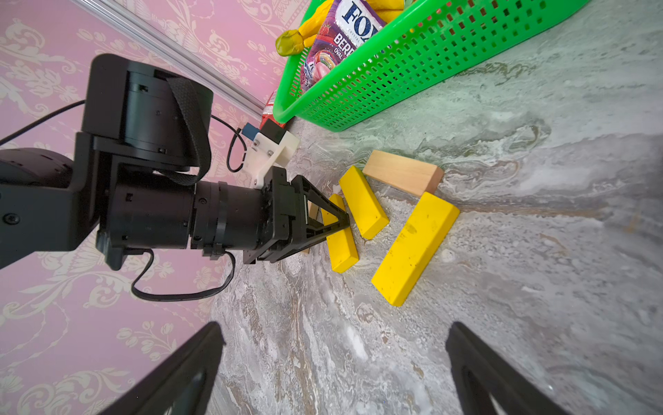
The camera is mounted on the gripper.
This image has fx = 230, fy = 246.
Aiming the tool tip at the wood block at [415, 176] without moving forward requires 76 mm right and 12 mm up.
Compared with the jaws, the slanted yellow block at [371, 219] is off to the right.
Along the gripper's pointing direction, the longer-looking yellow block at [433, 217] lies ahead of the fingertips by 102 mm.
The along-axis distance from the fingertips to the slanted yellow block at [371, 219] works out to 145 mm.
The lateral shift required before the jaws line up with the longer-looking yellow block at [433, 217] is 82 mm right.
